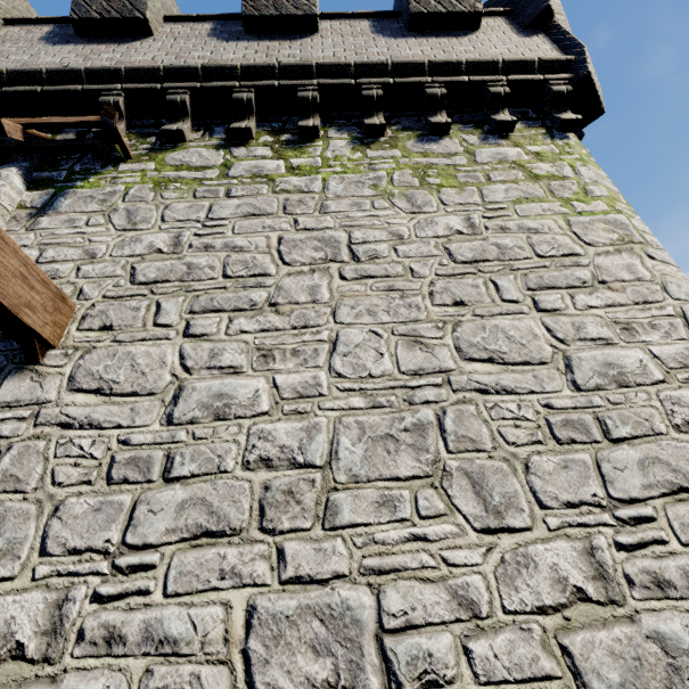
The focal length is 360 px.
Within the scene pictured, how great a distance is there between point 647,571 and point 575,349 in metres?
1.79

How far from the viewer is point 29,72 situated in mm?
5824

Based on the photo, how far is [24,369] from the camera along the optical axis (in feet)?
11.0

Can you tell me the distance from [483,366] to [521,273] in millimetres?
1340

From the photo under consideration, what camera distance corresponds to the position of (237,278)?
396 cm

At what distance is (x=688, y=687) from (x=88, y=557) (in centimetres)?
380

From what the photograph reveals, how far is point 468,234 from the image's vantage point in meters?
4.33

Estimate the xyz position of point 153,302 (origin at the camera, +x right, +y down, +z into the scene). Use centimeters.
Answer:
(-196, -43, 378)

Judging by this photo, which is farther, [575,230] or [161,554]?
[575,230]

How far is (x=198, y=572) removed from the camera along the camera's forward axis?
242cm

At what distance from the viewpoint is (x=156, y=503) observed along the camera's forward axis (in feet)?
8.77

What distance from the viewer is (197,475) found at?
2.78 meters

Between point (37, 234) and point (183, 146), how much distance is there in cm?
235

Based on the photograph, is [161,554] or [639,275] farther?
[639,275]

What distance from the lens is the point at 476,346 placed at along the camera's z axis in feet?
11.2

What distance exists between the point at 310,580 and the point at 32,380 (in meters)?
2.96

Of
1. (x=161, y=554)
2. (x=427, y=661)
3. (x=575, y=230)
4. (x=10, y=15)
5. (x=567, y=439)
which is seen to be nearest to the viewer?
(x=427, y=661)

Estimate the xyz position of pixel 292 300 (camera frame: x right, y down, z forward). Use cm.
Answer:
(-54, -45, 378)

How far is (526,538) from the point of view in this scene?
98.7 inches

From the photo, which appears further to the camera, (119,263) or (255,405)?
(119,263)

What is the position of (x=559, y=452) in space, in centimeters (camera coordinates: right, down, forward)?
(170, 86, 284)

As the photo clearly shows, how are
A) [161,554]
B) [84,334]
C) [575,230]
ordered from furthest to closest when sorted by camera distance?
1. [575,230]
2. [84,334]
3. [161,554]

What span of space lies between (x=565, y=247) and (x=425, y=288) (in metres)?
1.81
